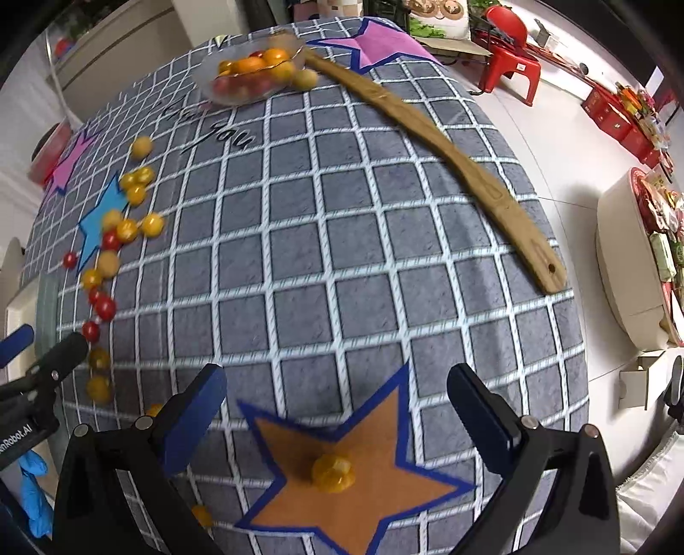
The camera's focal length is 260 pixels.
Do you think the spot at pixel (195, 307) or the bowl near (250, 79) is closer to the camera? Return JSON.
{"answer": "spot at pixel (195, 307)"}
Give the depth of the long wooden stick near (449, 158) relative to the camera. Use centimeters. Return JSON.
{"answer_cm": 19}
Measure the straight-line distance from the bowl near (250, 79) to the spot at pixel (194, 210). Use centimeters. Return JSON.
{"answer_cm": 16}
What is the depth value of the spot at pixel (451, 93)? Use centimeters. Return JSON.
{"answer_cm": 22}
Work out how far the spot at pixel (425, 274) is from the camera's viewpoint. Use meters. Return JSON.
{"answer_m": 0.17}
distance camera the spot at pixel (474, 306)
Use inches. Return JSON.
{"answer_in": 6}
